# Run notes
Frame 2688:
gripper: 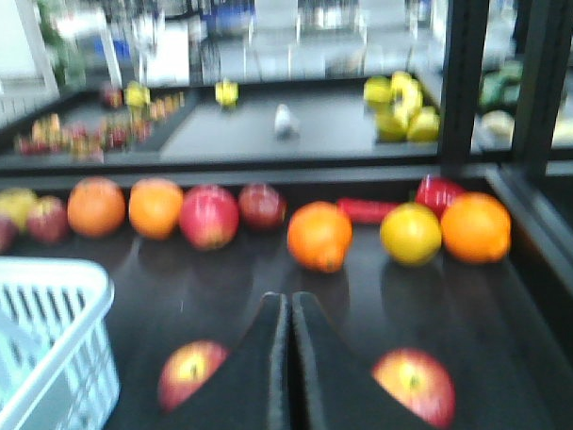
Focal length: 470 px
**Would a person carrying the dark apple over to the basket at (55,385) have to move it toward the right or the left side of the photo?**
left

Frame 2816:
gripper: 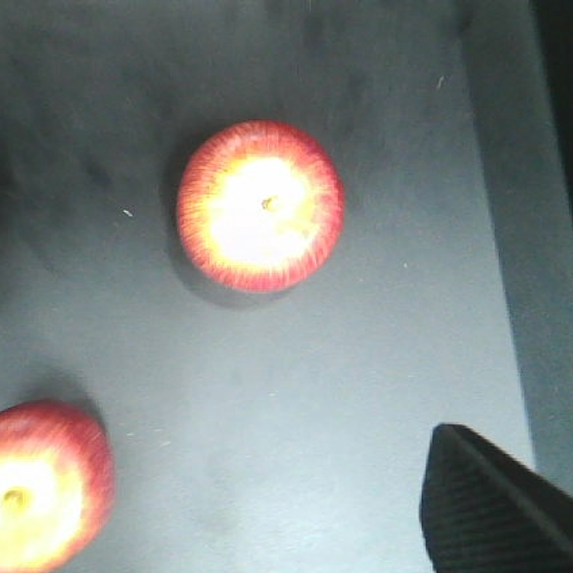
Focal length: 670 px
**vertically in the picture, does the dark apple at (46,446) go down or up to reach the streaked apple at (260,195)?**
up

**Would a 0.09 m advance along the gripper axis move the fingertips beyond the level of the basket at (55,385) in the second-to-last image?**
No

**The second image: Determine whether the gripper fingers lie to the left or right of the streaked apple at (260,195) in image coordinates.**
left

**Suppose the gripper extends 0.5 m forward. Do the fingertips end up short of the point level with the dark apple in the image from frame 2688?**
No

